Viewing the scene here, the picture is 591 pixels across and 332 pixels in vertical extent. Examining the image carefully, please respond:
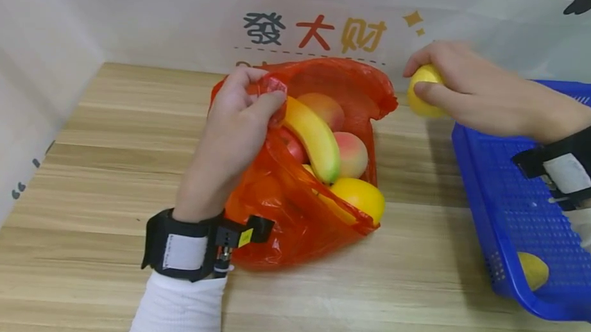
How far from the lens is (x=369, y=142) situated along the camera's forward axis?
508 millimetres

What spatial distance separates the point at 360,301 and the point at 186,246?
0.764 feet

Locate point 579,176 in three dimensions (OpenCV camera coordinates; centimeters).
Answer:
(20.6, 0.9, 22.4)

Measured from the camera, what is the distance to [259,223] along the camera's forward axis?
0.33 m

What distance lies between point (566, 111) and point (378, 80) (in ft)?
0.62

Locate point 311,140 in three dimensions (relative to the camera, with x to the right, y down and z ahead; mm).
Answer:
(20, -34, 400)

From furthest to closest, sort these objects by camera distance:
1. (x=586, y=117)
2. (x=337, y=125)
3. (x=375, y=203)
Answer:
(x=337, y=125) > (x=375, y=203) > (x=586, y=117)

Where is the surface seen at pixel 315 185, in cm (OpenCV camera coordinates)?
(2.1, 2.2, 34.2)

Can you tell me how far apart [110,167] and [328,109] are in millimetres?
322

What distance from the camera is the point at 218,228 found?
0.938 feet

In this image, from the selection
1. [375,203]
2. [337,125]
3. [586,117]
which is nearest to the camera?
[586,117]

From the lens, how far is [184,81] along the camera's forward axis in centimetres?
59.0

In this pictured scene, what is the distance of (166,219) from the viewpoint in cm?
27.0

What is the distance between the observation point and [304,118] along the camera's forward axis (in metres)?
0.41

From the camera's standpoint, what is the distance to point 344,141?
435 millimetres

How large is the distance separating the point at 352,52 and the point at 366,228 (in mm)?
309

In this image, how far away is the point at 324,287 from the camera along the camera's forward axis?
15.68 inches

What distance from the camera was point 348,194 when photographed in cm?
39.3

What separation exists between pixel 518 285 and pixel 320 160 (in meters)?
0.24

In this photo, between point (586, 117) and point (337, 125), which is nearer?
point (586, 117)

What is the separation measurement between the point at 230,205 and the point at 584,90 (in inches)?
20.81

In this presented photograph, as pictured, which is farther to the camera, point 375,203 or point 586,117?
point 375,203
